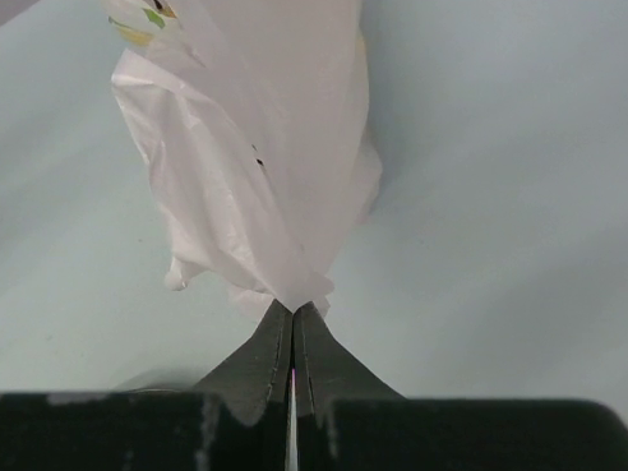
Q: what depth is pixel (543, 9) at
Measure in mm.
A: 447
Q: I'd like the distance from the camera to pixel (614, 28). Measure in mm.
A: 433
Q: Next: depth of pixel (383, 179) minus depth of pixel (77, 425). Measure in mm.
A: 402
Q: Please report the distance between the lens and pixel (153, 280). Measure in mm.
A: 449
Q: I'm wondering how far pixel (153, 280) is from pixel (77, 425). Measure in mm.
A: 436
